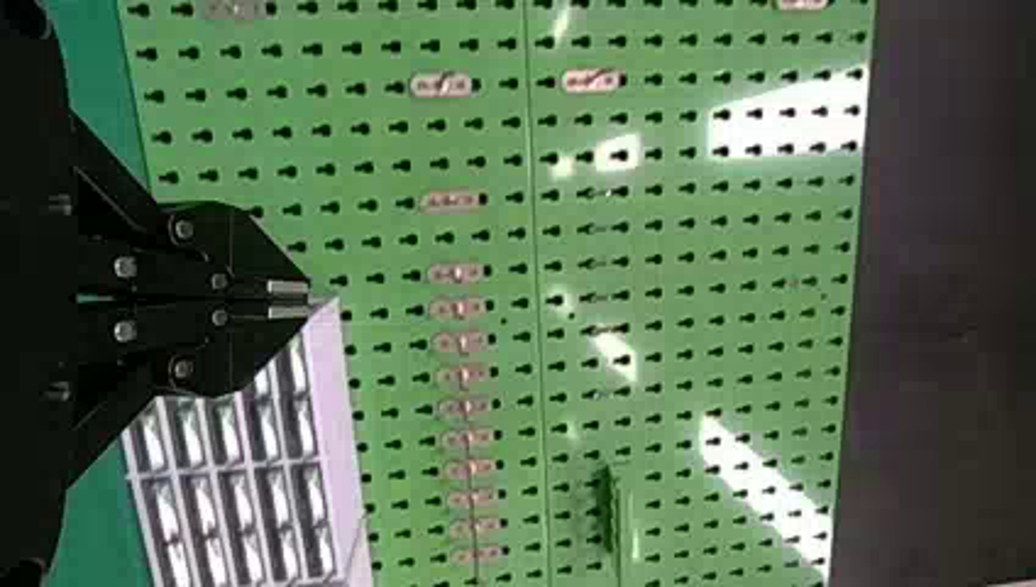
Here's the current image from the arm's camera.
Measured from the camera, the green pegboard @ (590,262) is 768 millimeters away.
